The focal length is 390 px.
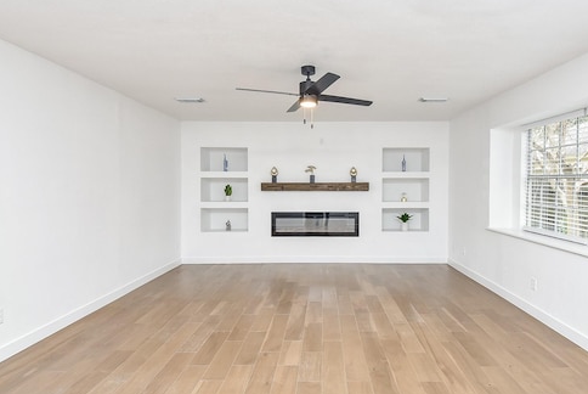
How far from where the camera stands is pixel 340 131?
6514mm

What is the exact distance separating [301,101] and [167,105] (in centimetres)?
268

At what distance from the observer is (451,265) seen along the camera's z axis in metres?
6.12

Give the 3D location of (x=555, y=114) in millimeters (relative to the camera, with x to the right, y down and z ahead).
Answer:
(2615, -819, 3698)

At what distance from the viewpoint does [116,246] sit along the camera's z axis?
15.5 feet

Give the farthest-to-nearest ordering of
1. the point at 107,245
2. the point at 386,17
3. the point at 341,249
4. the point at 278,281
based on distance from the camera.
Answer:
the point at 341,249 > the point at 278,281 > the point at 107,245 > the point at 386,17

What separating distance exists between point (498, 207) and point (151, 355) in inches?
164

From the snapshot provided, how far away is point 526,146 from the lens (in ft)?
14.6

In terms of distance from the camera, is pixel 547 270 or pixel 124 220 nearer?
pixel 547 270

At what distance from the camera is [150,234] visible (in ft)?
18.4

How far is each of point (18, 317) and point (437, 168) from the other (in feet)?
18.6

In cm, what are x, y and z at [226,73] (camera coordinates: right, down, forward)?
(-63, -117, 380)

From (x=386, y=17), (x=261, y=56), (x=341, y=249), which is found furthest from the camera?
(x=341, y=249)

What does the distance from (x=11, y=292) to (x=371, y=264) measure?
467 centimetres

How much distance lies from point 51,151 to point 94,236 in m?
1.03

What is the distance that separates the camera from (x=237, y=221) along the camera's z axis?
7.07m

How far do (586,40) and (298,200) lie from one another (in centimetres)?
460

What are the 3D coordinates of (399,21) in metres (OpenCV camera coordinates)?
(0.69, -1.14, 2.50)

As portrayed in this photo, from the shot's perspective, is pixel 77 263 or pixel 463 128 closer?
pixel 77 263

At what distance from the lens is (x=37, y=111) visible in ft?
11.5

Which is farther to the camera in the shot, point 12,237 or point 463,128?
point 463,128

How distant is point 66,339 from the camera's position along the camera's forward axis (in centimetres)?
353

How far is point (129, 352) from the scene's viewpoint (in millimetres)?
3243
